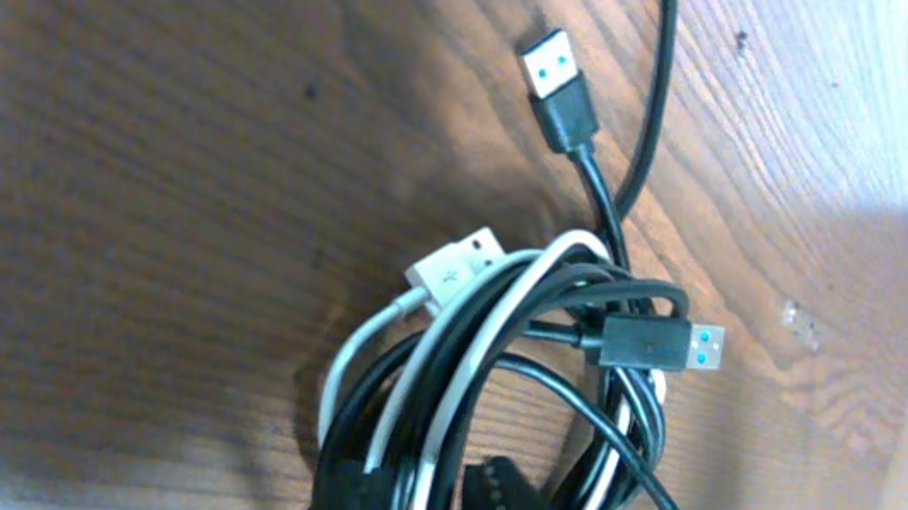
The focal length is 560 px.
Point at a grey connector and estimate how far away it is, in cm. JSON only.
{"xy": [548, 63], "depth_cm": 14.0}
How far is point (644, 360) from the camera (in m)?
0.14
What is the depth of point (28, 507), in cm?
9.2
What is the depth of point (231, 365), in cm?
11.0
